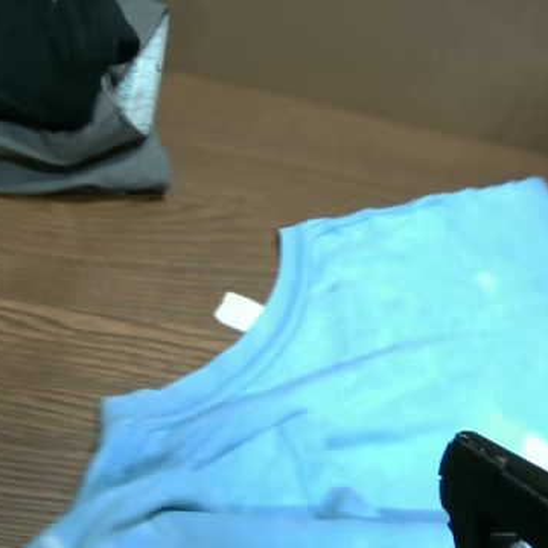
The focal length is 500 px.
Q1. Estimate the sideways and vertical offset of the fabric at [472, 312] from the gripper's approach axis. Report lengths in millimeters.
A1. right by 181 millimeters and down by 101 millimeters

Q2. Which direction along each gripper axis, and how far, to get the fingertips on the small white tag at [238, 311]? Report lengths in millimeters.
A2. right by 16 millimeters, down by 77 millimeters and forward by 184 millimeters

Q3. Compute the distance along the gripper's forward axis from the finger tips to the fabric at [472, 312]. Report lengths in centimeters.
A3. 22.4 centimeters

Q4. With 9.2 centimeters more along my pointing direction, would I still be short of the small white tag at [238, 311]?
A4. yes

